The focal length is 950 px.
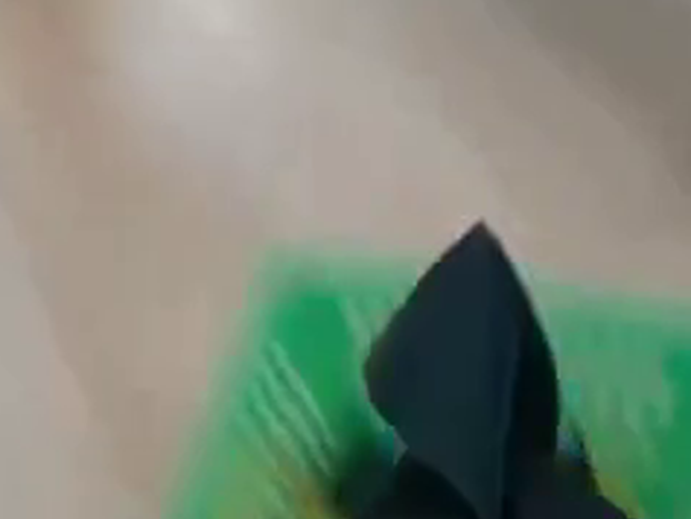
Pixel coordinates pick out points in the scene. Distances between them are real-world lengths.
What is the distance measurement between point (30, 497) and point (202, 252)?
88 mm

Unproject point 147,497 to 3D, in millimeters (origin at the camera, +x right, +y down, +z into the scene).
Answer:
(-53, 64, 254)

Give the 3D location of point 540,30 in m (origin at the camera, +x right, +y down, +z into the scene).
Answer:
(0.069, -0.080, 0.334)

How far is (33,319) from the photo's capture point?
294 mm

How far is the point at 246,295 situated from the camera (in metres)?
0.287

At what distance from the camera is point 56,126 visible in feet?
1.115

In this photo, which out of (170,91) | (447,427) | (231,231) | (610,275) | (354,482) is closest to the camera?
(447,427)

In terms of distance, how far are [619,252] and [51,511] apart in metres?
0.177

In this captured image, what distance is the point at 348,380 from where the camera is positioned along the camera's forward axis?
0.241 metres

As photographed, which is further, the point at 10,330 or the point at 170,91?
the point at 170,91

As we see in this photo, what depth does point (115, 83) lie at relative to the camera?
349 mm

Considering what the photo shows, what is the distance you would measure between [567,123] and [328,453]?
14.2cm

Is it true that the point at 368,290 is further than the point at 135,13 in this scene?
No

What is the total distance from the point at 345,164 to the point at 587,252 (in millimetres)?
83

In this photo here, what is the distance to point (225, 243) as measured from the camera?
11.80 inches

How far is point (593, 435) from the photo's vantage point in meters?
0.227

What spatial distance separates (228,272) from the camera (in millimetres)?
293
